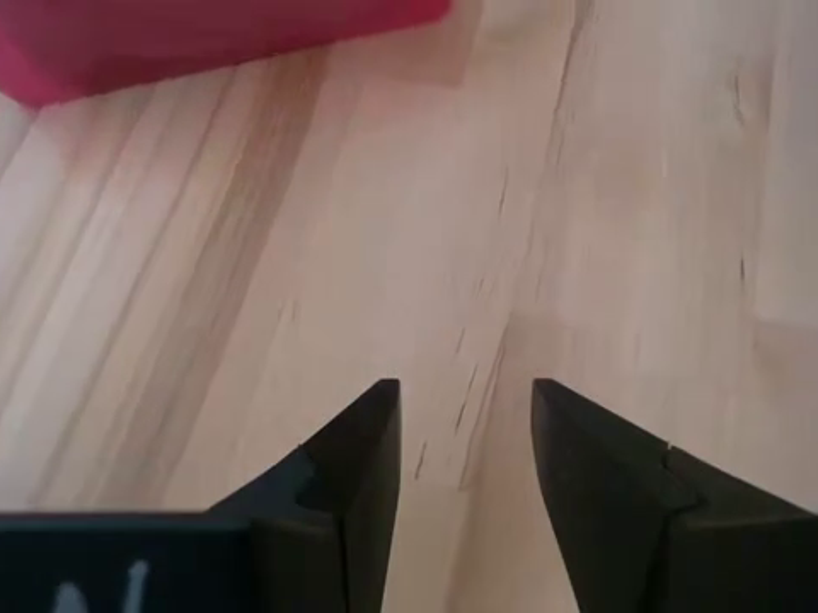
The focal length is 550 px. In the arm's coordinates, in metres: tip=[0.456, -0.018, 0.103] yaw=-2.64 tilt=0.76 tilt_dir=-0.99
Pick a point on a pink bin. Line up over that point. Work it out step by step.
Pink bin: pixel (60, 50)
Where the gripper would land: (470, 476)
Gap right in the picture ≈ -0.183 m
Gap up in the picture ≈ 0.188 m
Picture right, in the arm's axes = (cos(yaw), sin(yaw)) = (cos(-2.64), sin(-2.64)) = (-0.877, -0.481)
Picture up, in the arm's axes = (-sin(yaw), cos(yaw)) = (0.481, -0.877)
Move = gap right × picture right + gap up × picture up = -0.183 × (-0.877, -0.481) + 0.188 × (0.481, -0.877) = (0.251, -0.077) m
New position = tip + move = (0.456, -0.018) + (0.251, -0.077) = (0.707, -0.095) m
Distance to move = √(0.251² + (-0.077)²) = 0.263 m
Lined up to begin with (within 0.02 m)? 0.263 ≥ 0.02, so no
